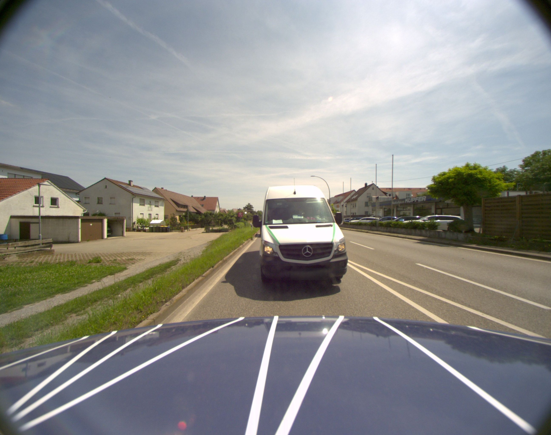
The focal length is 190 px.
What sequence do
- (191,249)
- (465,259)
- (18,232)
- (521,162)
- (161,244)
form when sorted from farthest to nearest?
(521,162) > (18,232) > (161,244) > (191,249) > (465,259)

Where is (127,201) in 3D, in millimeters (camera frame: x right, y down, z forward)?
(-25938, -3122, 33731)

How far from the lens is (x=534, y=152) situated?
46.2m

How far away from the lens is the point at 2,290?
5.46 metres

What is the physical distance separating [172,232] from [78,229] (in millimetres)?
15518

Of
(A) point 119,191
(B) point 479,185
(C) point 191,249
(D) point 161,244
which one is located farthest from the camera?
(A) point 119,191

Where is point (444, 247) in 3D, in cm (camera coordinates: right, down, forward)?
(849, 139, 979)

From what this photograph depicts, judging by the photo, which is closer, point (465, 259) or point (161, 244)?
point (465, 259)

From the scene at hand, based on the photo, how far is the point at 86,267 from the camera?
342 inches

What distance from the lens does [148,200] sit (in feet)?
126

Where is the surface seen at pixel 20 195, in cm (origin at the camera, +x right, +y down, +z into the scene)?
(-2468, -233, 1865)

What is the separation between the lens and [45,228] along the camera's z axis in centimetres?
1823

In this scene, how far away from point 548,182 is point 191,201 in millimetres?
79932

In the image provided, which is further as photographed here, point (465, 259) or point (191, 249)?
point (191, 249)

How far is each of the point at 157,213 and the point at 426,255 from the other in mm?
46287

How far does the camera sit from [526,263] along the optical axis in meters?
6.21

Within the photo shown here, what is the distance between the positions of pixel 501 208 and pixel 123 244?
83.7 ft

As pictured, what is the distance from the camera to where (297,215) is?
614 cm

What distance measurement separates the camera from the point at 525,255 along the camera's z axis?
6.92 m

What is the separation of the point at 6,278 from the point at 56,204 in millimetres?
25396

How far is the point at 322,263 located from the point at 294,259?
0.55 metres

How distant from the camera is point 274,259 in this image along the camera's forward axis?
156 inches
